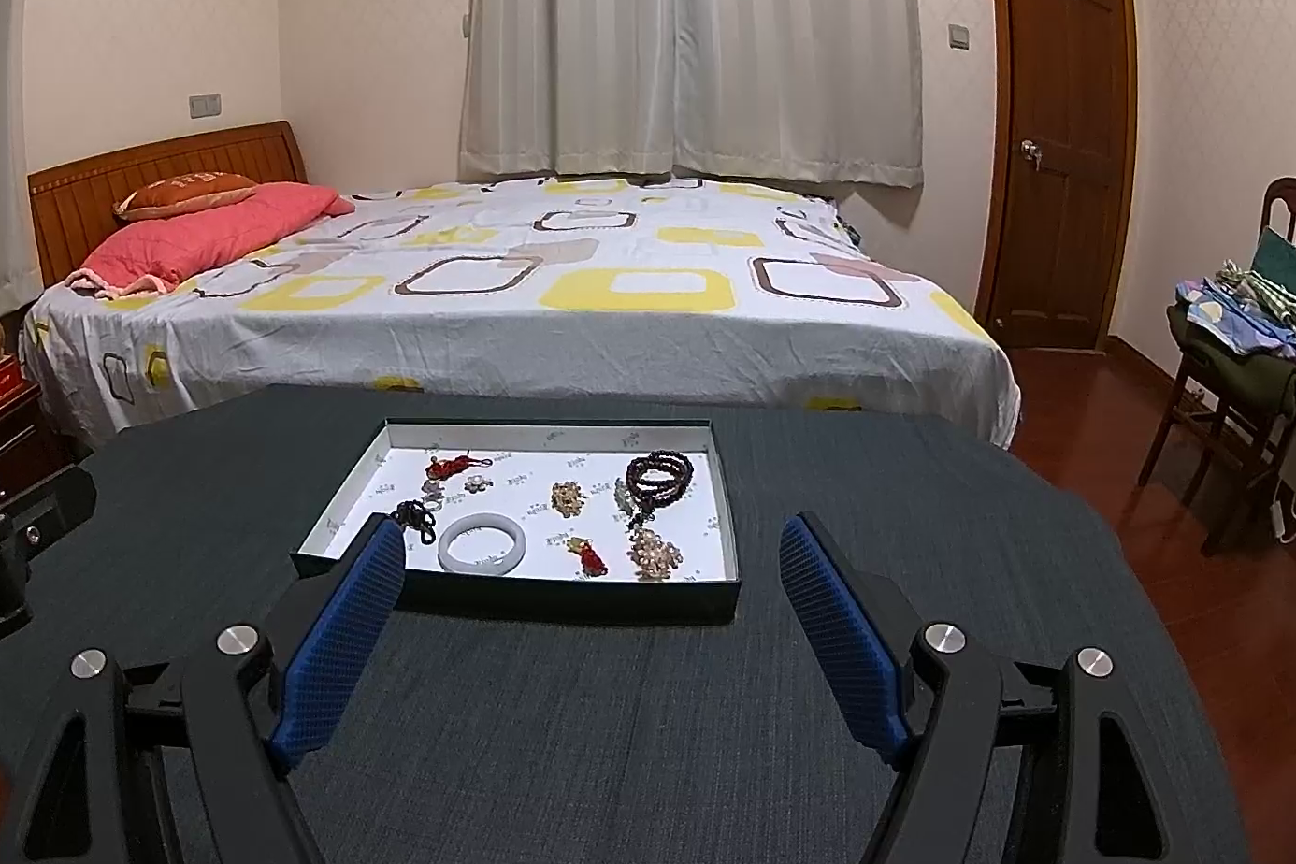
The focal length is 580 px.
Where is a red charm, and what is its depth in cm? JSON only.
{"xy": [461, 463], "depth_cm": 53.2}
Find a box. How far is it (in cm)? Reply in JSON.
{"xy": [534, 454], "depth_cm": 55.2}
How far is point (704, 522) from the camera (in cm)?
45.2
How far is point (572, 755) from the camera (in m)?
0.272
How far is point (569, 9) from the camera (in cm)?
169.6
